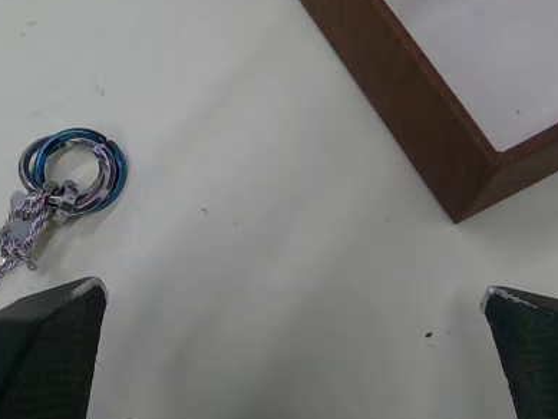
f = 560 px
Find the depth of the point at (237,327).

approximately 121 mm

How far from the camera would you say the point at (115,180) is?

approximately 130 mm

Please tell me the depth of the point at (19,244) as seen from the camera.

approximately 122 mm

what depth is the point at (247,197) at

approximately 133 mm

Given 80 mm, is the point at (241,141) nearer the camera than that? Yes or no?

no

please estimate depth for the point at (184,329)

approximately 121 mm

